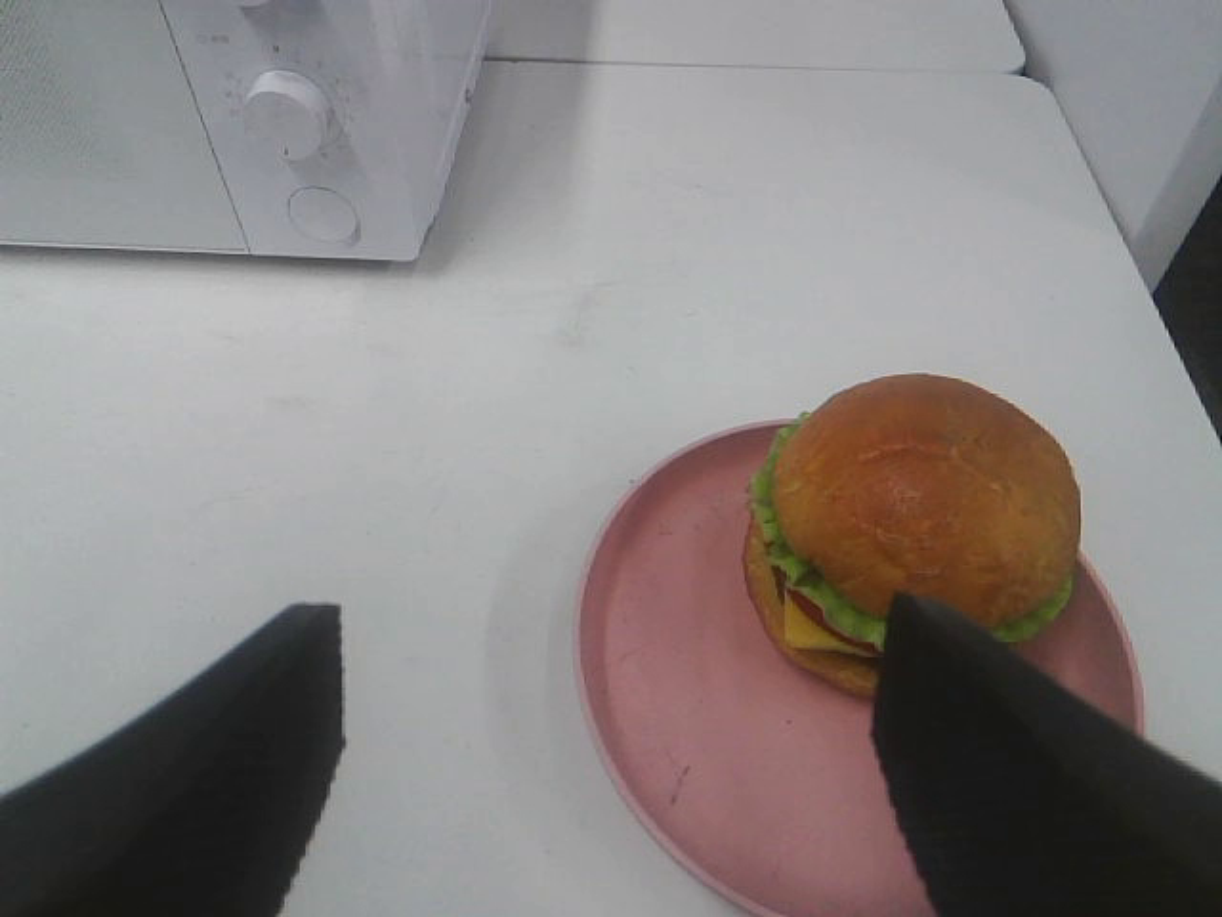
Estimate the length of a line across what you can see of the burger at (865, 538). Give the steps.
Physical span ≈ 12.3 cm
Opposite edges: (746, 582), (1068, 465)
Span in pixels = √((1068 − 746)² + (582 − 465)²) = 343 px
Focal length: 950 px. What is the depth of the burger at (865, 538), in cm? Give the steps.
Depth = focal length × physical span ÷ span in pixels = 950 × 12.3 ÷ 343 = 34.1 cm
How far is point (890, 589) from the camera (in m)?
0.315
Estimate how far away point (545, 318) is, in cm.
51.6
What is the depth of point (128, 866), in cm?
6.8
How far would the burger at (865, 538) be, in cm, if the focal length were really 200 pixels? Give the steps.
Depth = focal length × physical span ÷ span in pixels = 200 × 12.3 ÷ 343 = 7.2 cm
